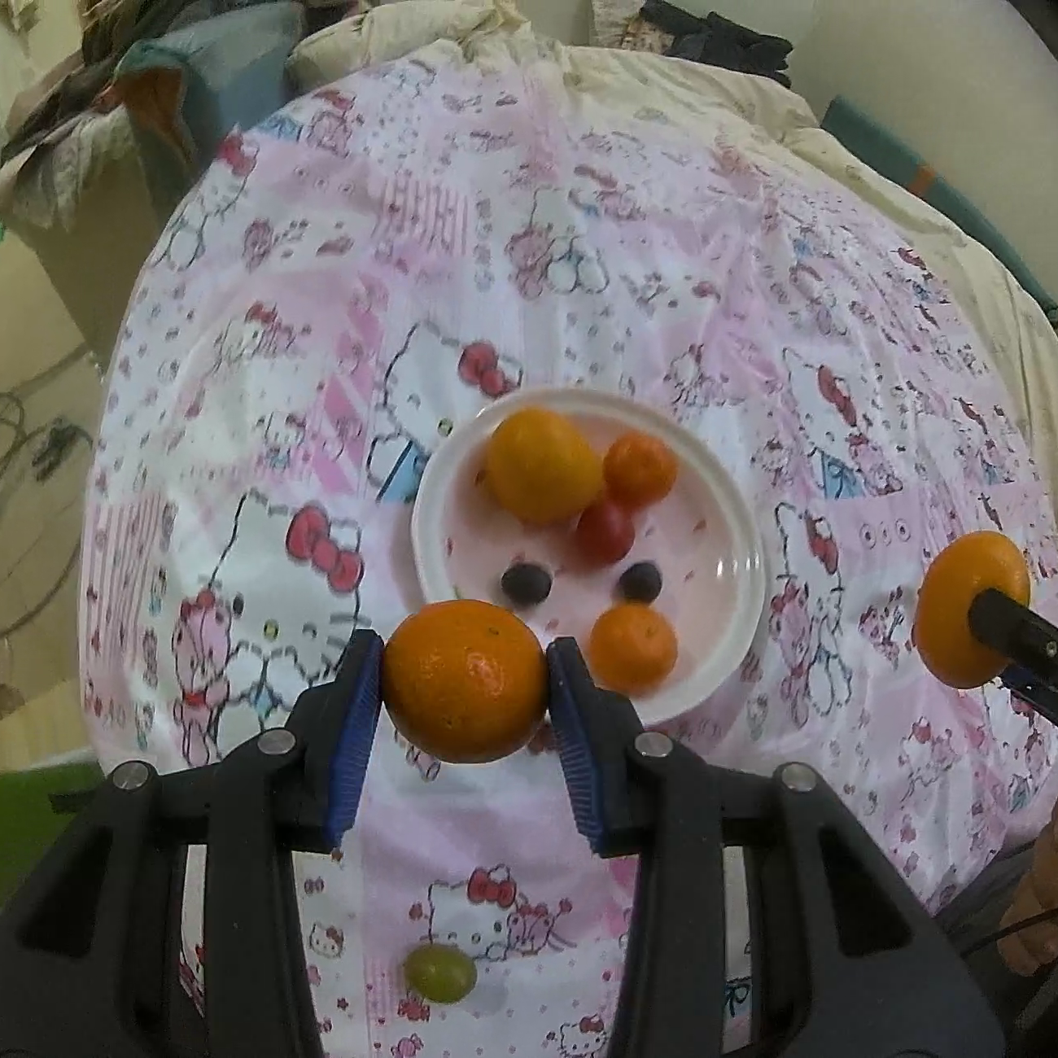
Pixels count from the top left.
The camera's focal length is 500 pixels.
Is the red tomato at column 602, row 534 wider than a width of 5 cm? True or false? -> False
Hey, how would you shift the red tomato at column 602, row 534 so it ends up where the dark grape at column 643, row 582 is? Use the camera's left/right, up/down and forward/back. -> Right: 2.3 cm / down: 2.6 cm / back: 0.3 cm
